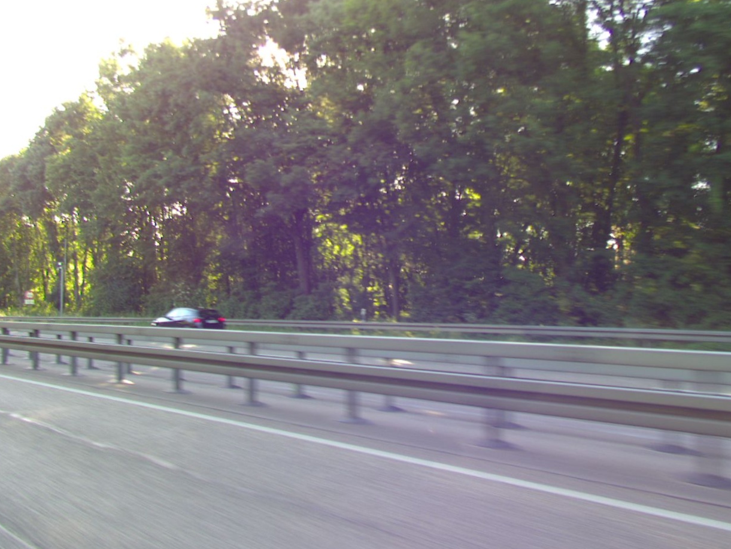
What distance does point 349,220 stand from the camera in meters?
29.2

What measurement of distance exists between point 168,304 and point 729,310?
3375cm

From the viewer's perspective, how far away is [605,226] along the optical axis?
28.1 metres

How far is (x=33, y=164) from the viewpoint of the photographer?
176ft

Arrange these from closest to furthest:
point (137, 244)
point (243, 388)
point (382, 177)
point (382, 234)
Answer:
point (243, 388), point (382, 177), point (382, 234), point (137, 244)

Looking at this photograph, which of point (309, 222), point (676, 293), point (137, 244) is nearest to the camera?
point (676, 293)

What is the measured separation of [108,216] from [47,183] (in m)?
9.51

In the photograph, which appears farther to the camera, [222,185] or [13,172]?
[13,172]

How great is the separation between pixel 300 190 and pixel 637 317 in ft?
48.2

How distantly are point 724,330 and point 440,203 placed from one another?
45.1 feet

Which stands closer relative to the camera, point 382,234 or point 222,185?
point 382,234

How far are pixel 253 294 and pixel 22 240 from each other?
4843 cm

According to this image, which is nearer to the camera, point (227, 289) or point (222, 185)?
point (222, 185)

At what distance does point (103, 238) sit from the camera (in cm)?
4409

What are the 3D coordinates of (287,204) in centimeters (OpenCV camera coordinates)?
(-360, -312, 2756)

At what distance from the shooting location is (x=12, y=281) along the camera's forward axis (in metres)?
69.2

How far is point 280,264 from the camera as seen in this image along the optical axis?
119 ft

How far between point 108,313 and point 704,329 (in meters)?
41.2

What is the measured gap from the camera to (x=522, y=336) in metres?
21.9

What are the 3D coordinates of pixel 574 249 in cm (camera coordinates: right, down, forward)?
(876, -102, 2540)

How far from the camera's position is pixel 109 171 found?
4175cm

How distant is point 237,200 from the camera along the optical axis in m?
32.8

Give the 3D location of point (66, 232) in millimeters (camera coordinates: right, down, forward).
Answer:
(-29424, -3971, 58029)
